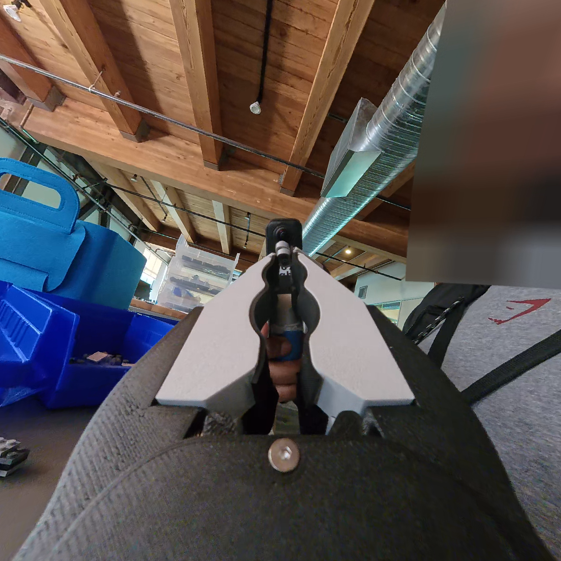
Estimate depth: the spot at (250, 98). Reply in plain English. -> The camera depth at the spot at (250, 98) is 2.96m.
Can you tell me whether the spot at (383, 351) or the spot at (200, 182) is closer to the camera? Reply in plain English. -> Weighing the spot at (383, 351) against the spot at (200, 182) for camera distance, the nearer is the spot at (383, 351).
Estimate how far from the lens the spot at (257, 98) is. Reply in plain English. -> The spot at (257, 98) sits 2.92m from the camera.
